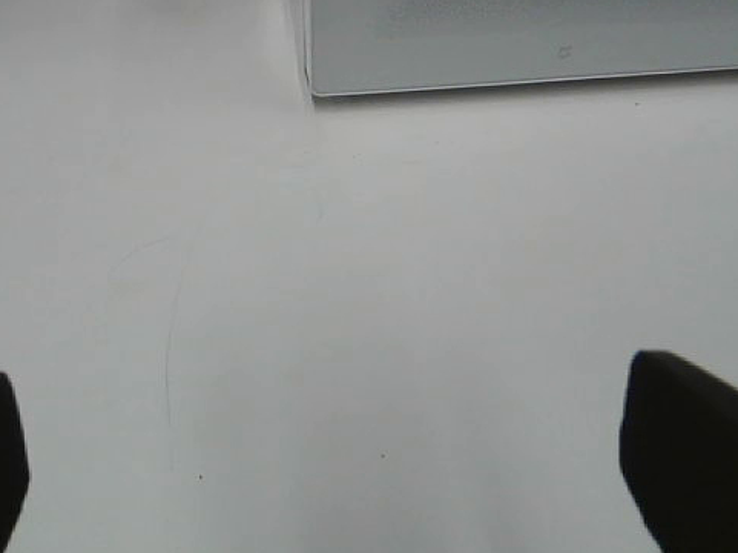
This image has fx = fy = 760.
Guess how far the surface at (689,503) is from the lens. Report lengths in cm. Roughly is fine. 11 cm.
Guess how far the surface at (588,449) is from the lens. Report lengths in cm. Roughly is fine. 39 cm.
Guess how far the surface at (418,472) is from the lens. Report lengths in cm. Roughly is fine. 38 cm.
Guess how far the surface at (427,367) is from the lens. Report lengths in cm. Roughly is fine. 41 cm.
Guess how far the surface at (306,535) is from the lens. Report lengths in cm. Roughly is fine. 35 cm.
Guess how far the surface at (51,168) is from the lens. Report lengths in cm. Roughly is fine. 49 cm.
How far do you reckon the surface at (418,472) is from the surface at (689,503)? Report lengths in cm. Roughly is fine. 28 cm.
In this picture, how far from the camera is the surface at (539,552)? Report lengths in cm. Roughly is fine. 36 cm.
